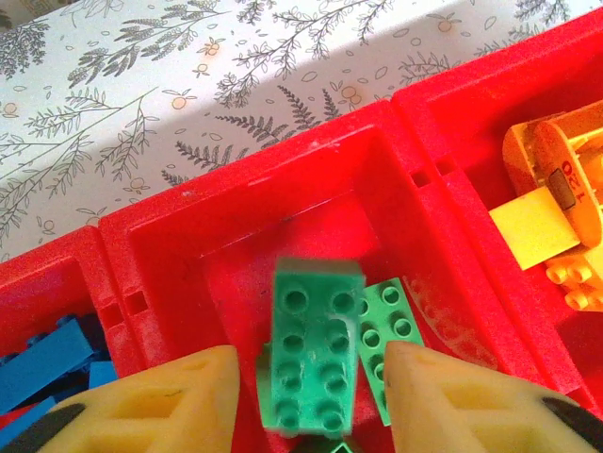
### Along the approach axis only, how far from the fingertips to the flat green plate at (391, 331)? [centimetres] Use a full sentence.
The axial distance from the jaws to the flat green plate at (391, 331) is 6.9 cm.

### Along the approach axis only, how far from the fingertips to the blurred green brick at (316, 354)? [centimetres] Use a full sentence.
The axial distance from the jaws to the blurred green brick at (316, 354) is 1.4 cm.

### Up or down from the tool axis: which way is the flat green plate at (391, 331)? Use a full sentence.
To aim directly at the flat green plate at (391, 331), the end effector must shift, in its own frame, down.

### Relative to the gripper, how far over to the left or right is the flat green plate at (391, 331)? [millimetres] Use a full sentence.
Laterally, the flat green plate at (391, 331) lies away from the gripper tips by 40 mm to the right.

